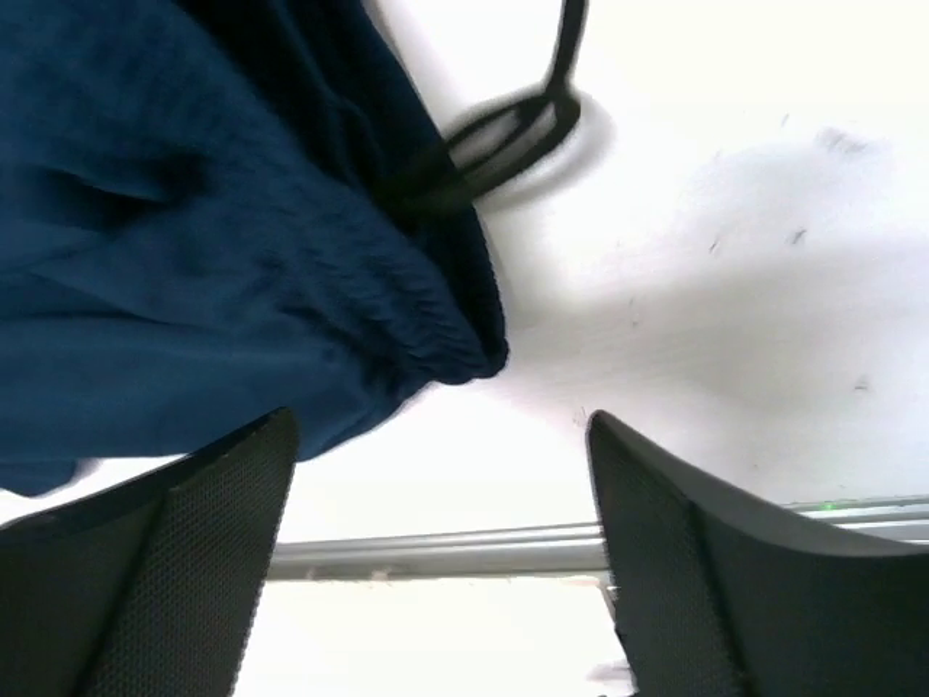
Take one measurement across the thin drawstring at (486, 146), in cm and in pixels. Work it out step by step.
Real size ≈ 6.7 cm
Opposite edges: (409, 223), (575, 59)
Size in the image = sqrt((575 - 409)^2 + (223 - 59)^2) = 233 px
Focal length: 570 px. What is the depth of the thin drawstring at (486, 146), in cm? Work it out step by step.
Depth = focal length * real size / size in the image = 570 * 6.7 / 233 = 16.4 cm
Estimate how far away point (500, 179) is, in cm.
17.3
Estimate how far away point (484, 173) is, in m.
0.175
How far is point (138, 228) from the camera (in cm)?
19.2
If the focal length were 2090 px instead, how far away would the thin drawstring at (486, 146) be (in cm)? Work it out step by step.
Depth = focal length * real size / size in the image = 2090 * 6.7 / 233 = 60.1 cm
